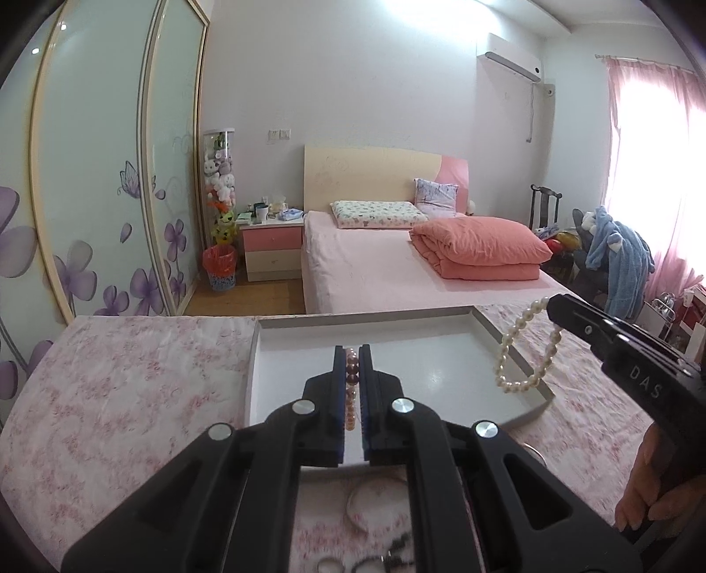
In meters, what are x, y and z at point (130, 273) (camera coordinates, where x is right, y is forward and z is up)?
(-1.068, 0.986, 0.069)

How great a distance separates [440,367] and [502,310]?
0.22 metres

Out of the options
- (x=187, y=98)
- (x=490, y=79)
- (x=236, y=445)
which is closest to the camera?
(x=236, y=445)

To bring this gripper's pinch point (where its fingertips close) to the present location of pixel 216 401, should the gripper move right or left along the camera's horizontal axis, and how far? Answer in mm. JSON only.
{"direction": "left", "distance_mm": 148}

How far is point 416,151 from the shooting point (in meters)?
2.06

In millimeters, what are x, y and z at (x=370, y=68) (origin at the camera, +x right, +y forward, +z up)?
(148, 1670, 1778)

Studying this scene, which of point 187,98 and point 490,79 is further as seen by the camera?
point 490,79

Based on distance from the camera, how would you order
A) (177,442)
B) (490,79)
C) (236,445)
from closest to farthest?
(236,445)
(177,442)
(490,79)

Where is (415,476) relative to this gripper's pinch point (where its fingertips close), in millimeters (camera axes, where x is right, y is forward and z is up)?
(15, -80, -9)

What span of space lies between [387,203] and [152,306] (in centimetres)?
179.5

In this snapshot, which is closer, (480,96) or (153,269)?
(153,269)

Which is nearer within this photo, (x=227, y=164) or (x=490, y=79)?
(x=227, y=164)

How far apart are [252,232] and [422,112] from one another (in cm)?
173.3

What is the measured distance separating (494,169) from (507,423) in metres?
2.78

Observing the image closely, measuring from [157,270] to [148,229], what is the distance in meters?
0.25

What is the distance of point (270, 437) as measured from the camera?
0.06 meters

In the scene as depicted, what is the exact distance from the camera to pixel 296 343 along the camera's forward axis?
343 mm

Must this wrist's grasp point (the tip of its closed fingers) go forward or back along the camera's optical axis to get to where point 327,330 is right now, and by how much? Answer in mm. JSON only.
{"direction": "forward", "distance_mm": 226}

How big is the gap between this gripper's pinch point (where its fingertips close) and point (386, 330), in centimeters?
24.7

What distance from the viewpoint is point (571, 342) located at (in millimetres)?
362

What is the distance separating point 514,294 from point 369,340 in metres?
1.08

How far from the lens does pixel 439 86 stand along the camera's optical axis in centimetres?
181.8

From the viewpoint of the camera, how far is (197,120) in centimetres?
155.9

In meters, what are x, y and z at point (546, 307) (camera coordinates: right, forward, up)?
(0.126, 0.144, -0.013)

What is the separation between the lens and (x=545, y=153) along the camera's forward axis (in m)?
2.23

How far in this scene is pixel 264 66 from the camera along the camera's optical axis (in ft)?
4.94

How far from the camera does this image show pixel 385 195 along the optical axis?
2141 millimetres
